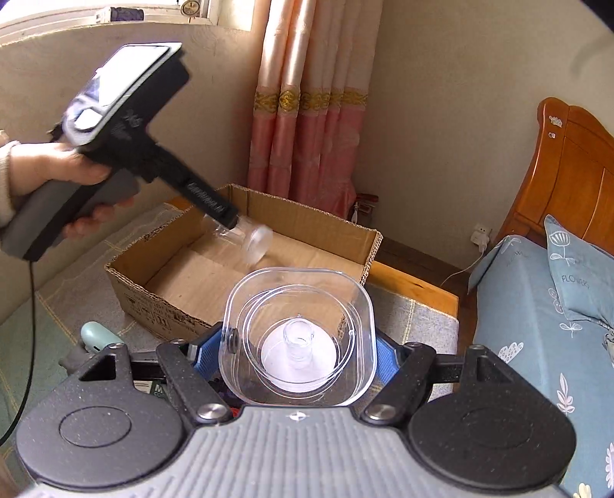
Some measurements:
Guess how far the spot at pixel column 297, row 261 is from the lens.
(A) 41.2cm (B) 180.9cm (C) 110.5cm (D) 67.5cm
A
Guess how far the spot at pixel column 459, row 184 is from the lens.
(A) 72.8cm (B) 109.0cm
B
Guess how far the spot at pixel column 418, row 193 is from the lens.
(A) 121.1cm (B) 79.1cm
A
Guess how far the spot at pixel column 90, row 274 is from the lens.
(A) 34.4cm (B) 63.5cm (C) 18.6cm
A
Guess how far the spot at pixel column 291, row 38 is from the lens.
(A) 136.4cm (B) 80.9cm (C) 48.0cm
C
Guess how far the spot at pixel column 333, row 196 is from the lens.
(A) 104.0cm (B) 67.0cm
A
